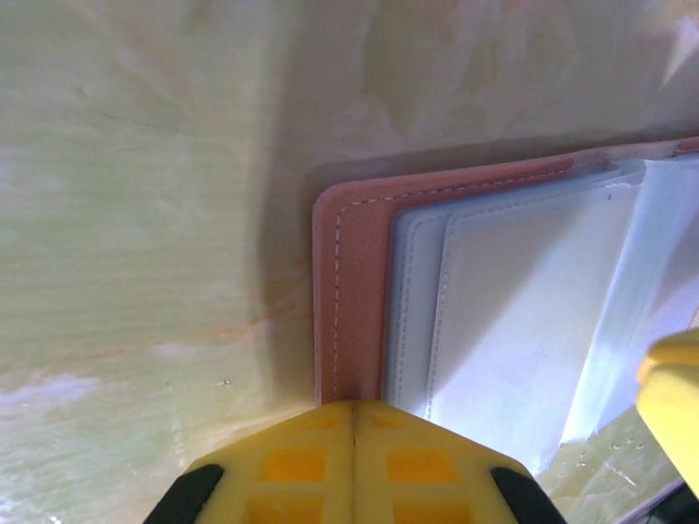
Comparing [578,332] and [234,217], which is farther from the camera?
[578,332]

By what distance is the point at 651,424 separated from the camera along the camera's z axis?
0.109 meters

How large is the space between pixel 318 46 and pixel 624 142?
0.087 m

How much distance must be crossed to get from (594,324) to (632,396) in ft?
0.256

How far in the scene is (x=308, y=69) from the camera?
6.1 centimetres

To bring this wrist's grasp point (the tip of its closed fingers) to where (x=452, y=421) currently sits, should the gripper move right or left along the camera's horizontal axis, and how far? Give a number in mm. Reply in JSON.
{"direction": "right", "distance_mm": 26}

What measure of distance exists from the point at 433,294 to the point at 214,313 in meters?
0.043

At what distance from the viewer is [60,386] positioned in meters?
0.063

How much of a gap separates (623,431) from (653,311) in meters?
0.082

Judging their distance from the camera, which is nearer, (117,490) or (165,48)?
(165,48)

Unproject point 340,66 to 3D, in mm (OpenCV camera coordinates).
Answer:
(-1, -29, 63)

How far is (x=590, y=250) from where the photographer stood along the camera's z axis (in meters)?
0.114

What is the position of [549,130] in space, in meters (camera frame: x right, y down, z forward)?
(0.043, -0.028, 0.092)

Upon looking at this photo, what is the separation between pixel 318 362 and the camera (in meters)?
0.084

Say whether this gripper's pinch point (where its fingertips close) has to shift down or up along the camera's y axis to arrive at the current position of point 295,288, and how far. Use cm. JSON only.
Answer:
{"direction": "up", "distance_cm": 2.5}

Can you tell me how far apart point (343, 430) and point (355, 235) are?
3.5 cm

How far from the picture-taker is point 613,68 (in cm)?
9.3

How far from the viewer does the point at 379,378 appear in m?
0.093

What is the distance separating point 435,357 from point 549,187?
0.150 feet

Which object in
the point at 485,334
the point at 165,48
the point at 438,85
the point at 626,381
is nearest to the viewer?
the point at 165,48

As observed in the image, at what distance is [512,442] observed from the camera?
137 millimetres

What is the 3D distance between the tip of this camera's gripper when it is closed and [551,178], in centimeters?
6.6

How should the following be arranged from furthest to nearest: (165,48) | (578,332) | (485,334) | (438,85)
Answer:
(578,332)
(485,334)
(438,85)
(165,48)

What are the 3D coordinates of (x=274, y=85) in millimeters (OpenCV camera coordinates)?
(-11, -25, 60)

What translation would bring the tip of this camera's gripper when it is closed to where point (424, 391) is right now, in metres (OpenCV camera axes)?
(0.016, 0.000, 0.005)

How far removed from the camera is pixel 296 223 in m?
0.071

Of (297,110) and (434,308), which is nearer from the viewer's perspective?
(297,110)
